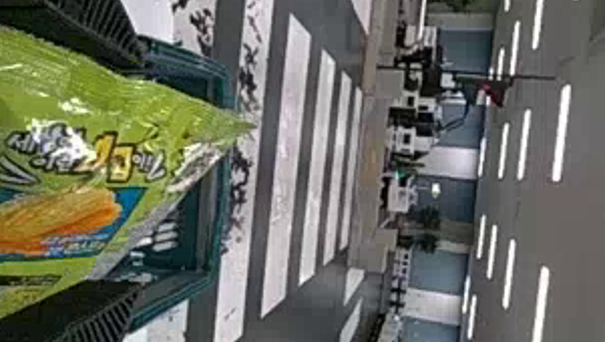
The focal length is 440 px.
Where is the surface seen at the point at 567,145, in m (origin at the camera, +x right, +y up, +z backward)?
(3.366, 0.319, -5.536)

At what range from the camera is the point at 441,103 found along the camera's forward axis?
1054.0 cm

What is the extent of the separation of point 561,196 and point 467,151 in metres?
8.632

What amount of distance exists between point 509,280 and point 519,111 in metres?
3.393

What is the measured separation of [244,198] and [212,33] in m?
1.031

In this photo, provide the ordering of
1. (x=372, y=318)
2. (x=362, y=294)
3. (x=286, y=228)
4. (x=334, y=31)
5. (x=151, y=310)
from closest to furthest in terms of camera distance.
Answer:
1. (x=151, y=310)
2. (x=286, y=228)
3. (x=334, y=31)
4. (x=362, y=294)
5. (x=372, y=318)

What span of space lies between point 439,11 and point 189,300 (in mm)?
13816

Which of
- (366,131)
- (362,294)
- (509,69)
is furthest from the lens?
(509,69)

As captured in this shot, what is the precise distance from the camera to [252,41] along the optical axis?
101.84 inches

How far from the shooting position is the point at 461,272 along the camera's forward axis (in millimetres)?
13814

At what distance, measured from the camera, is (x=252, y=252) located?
292.5cm

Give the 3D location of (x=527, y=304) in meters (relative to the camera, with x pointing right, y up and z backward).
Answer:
(3.365, -2.004, -6.497)

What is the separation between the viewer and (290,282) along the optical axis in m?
3.860

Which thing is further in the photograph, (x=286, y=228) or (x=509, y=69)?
(x=509, y=69)

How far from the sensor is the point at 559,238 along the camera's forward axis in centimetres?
539.9

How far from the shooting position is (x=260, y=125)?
2.831 metres

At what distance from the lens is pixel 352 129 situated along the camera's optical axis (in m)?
5.883

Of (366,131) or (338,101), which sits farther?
(366,131)

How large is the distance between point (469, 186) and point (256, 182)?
12.296 meters

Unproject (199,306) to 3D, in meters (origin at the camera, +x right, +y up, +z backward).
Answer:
(-0.546, -0.724, -2.304)

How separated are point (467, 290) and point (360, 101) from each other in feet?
31.433

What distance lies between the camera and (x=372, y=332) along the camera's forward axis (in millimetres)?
11703
